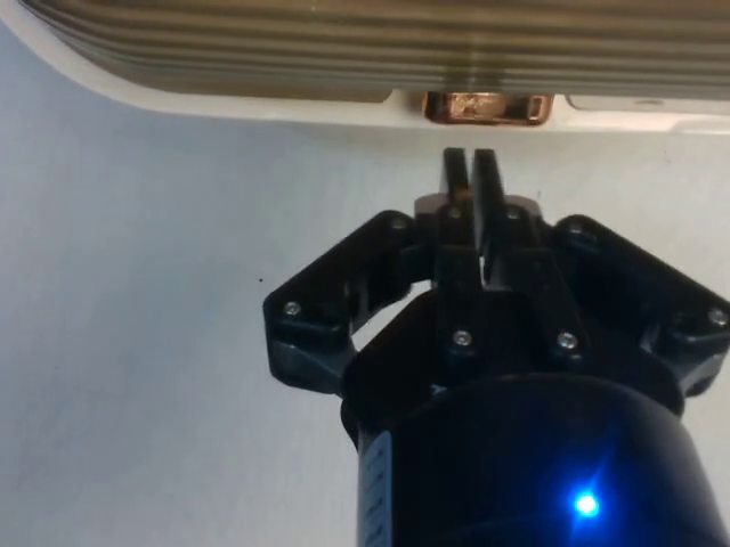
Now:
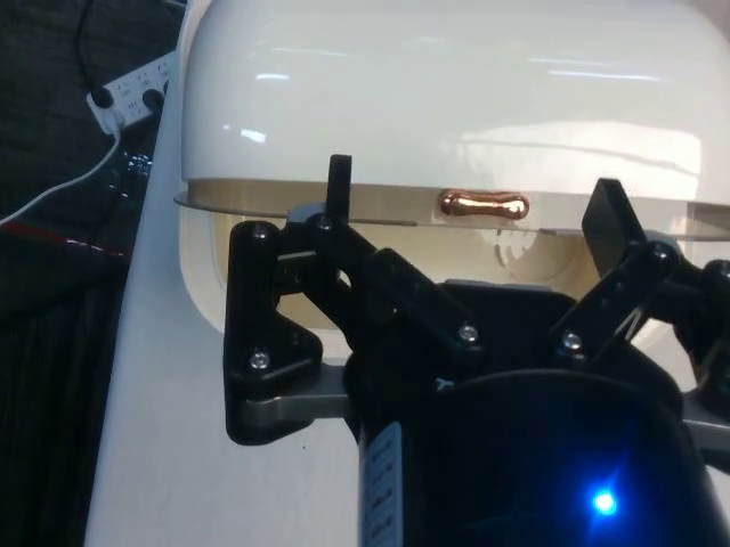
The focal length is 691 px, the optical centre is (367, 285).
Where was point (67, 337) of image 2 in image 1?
out of view
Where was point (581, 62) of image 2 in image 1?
out of view
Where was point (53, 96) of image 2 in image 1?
out of view
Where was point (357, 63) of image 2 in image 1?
out of view
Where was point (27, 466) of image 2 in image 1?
out of view
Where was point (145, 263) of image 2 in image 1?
out of view
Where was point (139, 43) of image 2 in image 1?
out of view
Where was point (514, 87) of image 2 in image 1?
out of view
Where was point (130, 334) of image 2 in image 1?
out of view
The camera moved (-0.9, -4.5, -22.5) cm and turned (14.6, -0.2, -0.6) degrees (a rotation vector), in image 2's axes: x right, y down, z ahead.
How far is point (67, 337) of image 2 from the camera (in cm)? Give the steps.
Same point in image 1: out of view, so can't triangulate
Depth by eye ≈ 128.4 cm
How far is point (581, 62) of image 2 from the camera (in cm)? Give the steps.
Same point in image 1: out of view, so can't triangulate
Depth by eye ≈ 35.5 cm
